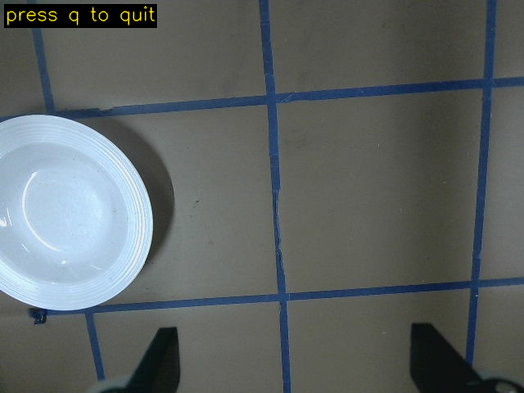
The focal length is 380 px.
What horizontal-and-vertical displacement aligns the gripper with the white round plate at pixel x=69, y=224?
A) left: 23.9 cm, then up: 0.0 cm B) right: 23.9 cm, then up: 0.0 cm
A
